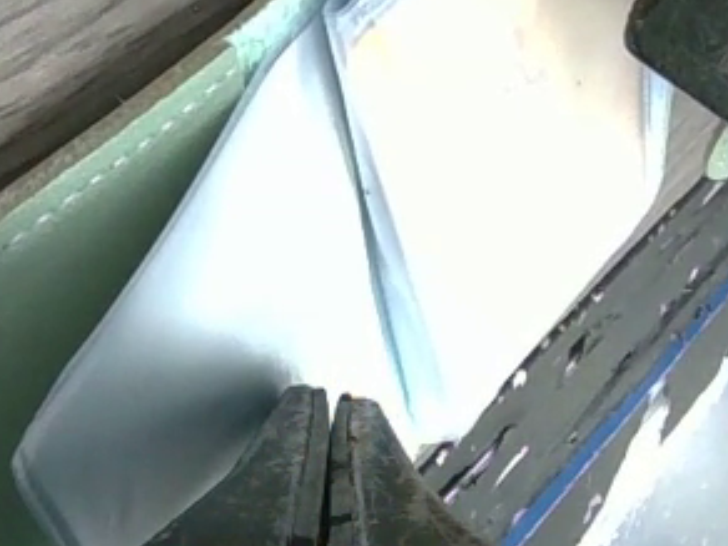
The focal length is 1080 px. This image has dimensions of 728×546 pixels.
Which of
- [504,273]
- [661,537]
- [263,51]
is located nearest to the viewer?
[263,51]

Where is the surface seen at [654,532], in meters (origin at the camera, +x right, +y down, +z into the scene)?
(0.106, 0.094, 0.393)

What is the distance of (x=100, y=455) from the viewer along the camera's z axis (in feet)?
0.38

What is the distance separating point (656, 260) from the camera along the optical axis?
0.27m

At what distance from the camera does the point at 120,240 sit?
0.11 meters

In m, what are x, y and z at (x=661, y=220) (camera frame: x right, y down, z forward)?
(0.071, -0.012, 0.259)

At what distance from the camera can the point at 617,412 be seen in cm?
29.0

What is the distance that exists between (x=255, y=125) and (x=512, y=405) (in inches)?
5.14

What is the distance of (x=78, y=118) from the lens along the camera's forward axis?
0.10 m

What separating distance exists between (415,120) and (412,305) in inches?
1.27

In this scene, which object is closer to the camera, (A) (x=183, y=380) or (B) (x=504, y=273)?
(A) (x=183, y=380)

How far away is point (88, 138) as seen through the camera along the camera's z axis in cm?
10.2

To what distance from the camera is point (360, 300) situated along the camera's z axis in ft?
0.49

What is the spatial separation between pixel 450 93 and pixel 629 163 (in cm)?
6.9

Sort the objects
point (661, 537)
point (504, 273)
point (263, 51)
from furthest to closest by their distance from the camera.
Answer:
point (661, 537) > point (504, 273) > point (263, 51)

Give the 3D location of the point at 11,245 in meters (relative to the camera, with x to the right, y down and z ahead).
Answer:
(-0.032, -0.002, 0.097)

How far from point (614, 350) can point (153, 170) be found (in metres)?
0.19

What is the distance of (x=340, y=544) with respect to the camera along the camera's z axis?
0.09 m

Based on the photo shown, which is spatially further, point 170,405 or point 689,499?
point 689,499

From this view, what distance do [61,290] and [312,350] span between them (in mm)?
47

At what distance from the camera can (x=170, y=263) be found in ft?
0.37

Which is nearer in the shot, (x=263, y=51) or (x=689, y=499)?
(x=263, y=51)

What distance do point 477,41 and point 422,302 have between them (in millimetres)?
40
